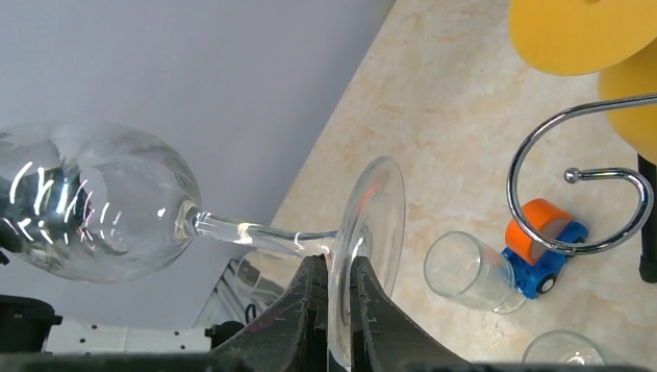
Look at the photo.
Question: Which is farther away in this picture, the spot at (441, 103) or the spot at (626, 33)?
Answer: the spot at (441, 103)

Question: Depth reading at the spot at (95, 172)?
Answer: 16cm

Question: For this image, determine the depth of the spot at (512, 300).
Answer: 47cm

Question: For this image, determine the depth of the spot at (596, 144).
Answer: 49cm

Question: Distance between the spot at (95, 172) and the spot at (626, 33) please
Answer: 20cm

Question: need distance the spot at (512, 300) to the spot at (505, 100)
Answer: 28cm

